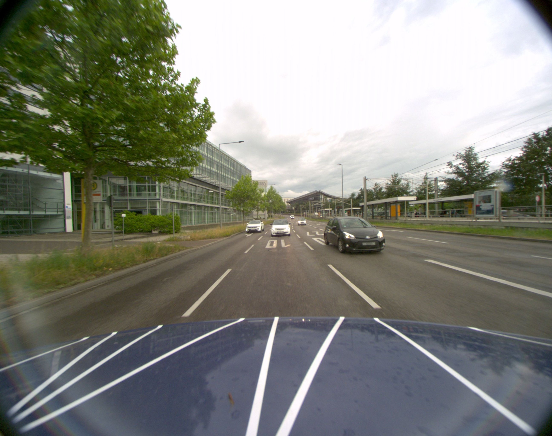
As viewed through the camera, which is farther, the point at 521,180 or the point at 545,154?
the point at 521,180

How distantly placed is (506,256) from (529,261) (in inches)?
38.6

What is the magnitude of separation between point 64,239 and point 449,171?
61.4 metres

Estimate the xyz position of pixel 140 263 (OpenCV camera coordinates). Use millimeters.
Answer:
(-5125, 1621, 7266)

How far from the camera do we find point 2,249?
12.0m

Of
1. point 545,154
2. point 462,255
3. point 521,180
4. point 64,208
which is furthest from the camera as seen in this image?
point 521,180

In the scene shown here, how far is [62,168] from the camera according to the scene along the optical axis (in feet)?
18.1

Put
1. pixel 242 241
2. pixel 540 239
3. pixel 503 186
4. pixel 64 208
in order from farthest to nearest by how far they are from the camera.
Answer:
pixel 503 186, pixel 64 208, pixel 242 241, pixel 540 239

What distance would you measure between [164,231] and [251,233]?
32.2ft

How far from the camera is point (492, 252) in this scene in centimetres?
752

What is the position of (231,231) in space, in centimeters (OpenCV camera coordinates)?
(-513, 132, 2180)

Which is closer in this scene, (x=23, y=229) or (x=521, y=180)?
(x=23, y=229)

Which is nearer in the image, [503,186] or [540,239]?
[540,239]

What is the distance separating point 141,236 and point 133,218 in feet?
13.3

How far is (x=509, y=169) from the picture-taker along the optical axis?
1158 inches

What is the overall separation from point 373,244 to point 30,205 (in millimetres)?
35155

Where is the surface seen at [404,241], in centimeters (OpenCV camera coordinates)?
(738, 124, 1121)

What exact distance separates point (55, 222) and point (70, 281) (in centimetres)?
2910

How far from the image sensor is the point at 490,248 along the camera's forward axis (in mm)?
8190

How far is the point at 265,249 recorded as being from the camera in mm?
10734

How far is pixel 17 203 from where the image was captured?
2202 cm

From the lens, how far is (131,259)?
23.9 ft

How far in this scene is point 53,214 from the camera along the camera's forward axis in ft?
75.5
